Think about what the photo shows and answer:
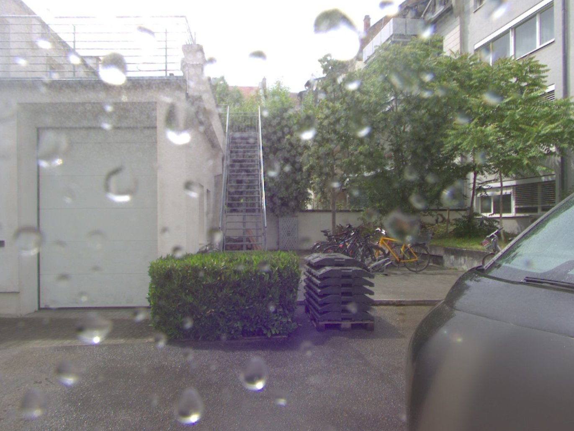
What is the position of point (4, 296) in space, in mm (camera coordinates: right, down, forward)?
(-4984, 1371, 6877)

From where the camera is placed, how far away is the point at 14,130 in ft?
22.7

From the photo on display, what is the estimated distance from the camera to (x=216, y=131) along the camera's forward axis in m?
10.6

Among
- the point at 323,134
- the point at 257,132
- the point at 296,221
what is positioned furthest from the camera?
the point at 296,221

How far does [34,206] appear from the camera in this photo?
7417 millimetres

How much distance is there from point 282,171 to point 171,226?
10777 millimetres

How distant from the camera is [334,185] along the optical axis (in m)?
14.3

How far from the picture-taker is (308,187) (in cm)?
1839

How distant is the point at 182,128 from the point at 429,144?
910 cm

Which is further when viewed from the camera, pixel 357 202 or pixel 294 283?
pixel 357 202

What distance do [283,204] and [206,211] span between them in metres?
7.95

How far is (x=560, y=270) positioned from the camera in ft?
7.54

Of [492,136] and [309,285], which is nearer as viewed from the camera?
[309,285]

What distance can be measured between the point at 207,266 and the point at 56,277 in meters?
4.23

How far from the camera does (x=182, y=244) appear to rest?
7127mm

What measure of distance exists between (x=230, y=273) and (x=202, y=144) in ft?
16.3

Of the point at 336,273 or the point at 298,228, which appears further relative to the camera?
the point at 298,228

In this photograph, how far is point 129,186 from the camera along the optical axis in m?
7.76

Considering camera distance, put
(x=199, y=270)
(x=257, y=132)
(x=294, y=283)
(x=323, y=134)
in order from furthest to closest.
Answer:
(x=257, y=132)
(x=323, y=134)
(x=294, y=283)
(x=199, y=270)

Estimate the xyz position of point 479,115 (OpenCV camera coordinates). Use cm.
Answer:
(574, -288, 1283)

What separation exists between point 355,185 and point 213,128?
8.61m

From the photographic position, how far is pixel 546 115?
11865 mm

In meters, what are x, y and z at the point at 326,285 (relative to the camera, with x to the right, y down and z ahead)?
(0.53, 0.91, 5.67)
